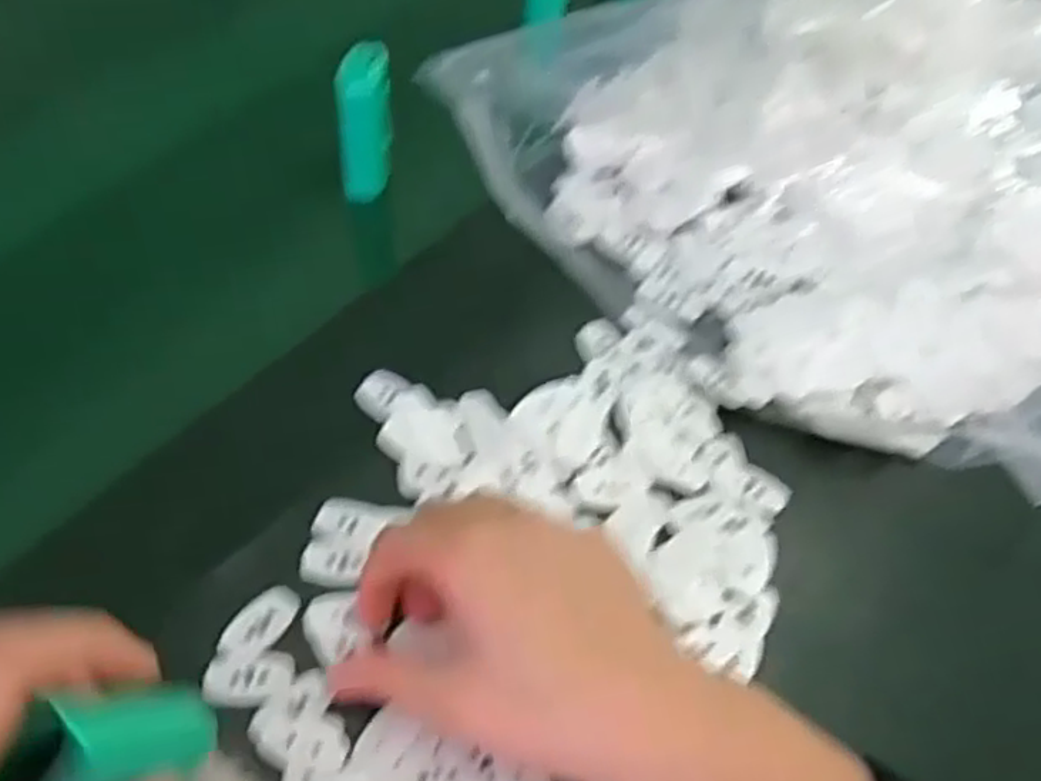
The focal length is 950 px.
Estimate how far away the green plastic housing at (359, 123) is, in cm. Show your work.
Opposite edges: (360, 42), (366, 204)
Physical size ≈ 8.3 cm
Size in the image = √((366 - 360)² + (204 - 42)²) = 162 px
Distance from the camera = focal length · physical size / size in the image = 950 · 8.3 / 162 = 48.7 cm
